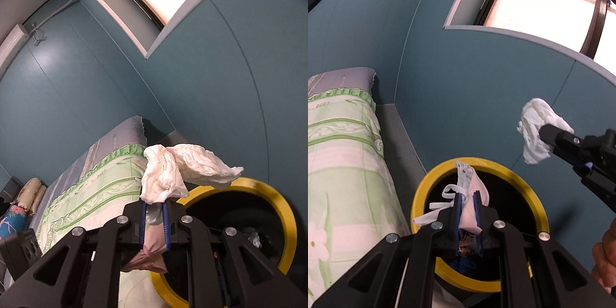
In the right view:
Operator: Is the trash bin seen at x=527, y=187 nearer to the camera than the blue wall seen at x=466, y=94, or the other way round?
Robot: trash bin
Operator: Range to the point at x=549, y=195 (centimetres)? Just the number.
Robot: 31.2
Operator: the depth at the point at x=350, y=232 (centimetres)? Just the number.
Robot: 14.4
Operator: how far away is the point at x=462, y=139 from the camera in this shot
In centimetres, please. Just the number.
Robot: 57.2
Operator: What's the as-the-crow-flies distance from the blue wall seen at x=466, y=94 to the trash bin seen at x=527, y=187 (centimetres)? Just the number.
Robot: 38.4
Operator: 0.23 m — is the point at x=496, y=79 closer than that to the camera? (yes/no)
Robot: no
